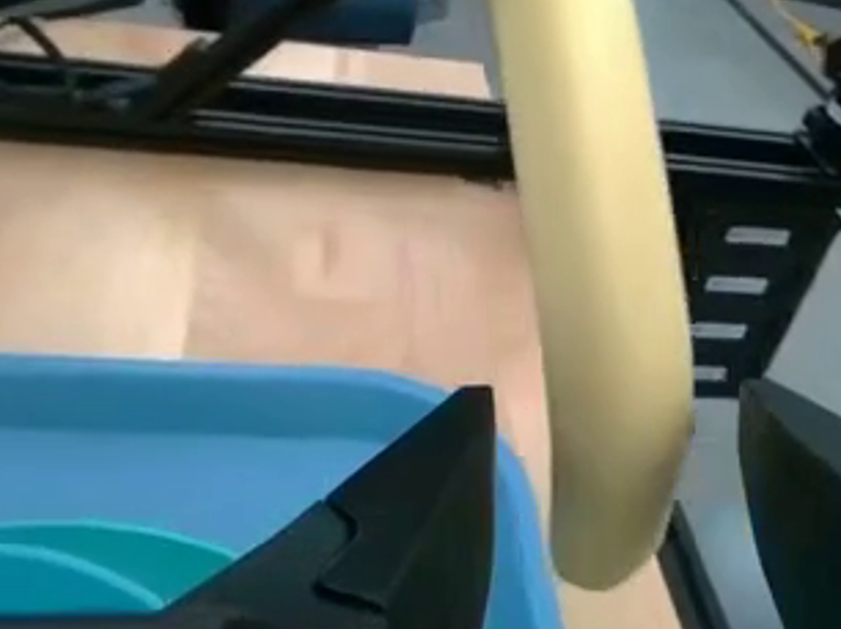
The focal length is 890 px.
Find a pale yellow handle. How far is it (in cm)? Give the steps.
Pixel: (589, 163)
Endpoints: (517, 177), (662, 160)
Size in pixels = √((662 - 517)² + (177 - 160)²) = 146 px
Real size ≈ 1.5 cm
Depth = focal length · real size / size in pixels = 890 · 1.5 / 146 = 9.1 cm
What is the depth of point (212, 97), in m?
0.51
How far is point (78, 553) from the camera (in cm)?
24.8
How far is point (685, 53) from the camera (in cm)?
322.2
